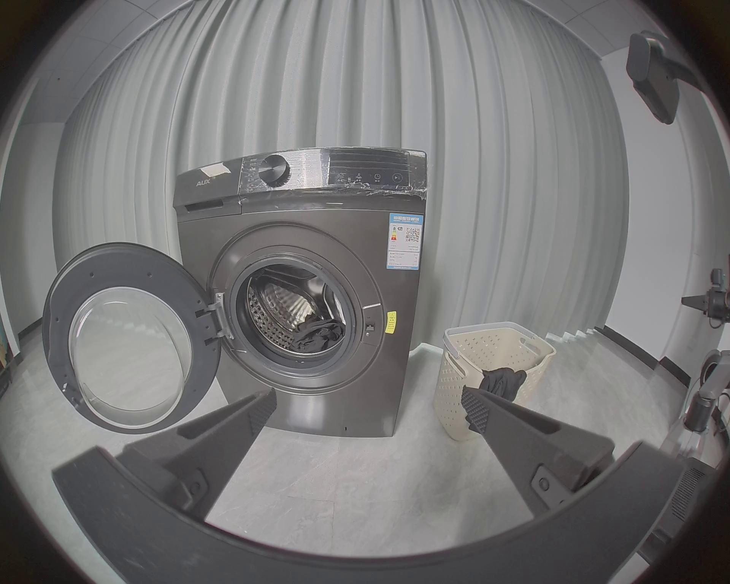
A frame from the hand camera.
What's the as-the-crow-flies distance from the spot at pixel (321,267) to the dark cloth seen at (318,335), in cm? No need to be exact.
28 centimetres
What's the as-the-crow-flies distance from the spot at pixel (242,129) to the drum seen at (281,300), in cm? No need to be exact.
88 centimetres
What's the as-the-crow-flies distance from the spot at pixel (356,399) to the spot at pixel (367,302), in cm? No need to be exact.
30 centimetres
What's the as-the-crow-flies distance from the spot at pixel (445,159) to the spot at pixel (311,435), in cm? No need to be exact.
133 centimetres
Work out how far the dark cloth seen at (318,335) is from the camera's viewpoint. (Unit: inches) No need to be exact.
24 inches
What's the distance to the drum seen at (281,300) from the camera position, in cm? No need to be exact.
73 centimetres
